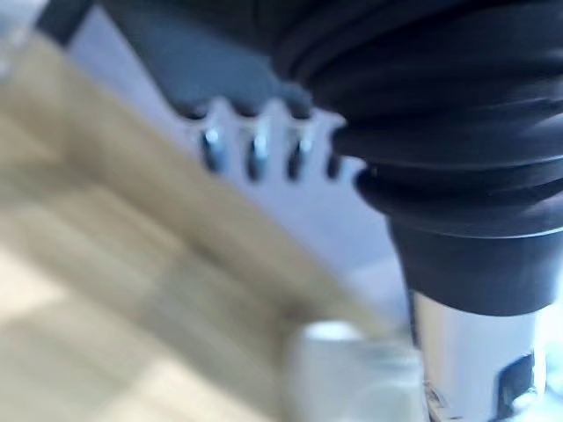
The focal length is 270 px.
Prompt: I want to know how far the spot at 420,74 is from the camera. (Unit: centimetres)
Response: 5.7 centimetres

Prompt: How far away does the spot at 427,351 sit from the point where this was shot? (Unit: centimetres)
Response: 10.8 centimetres

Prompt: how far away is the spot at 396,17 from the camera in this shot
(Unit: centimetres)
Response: 5.2 centimetres

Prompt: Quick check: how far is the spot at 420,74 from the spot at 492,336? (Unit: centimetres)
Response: 7.9 centimetres

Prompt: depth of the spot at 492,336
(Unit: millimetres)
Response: 85 millimetres

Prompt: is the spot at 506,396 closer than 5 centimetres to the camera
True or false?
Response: false

